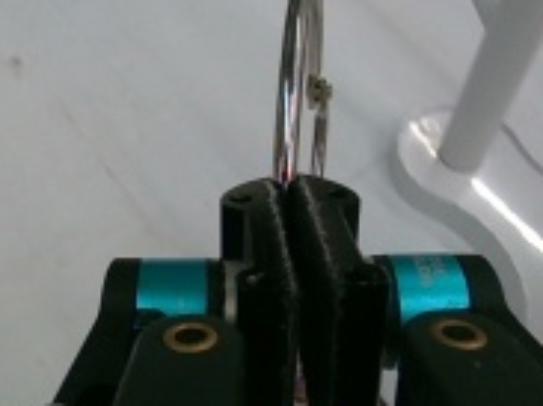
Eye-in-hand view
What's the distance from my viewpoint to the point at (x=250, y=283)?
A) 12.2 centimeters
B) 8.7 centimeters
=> B
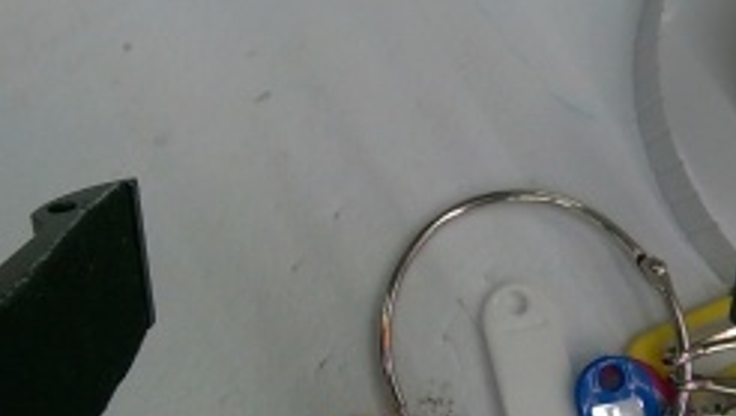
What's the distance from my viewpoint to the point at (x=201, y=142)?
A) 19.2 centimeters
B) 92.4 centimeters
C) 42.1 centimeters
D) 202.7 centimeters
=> A
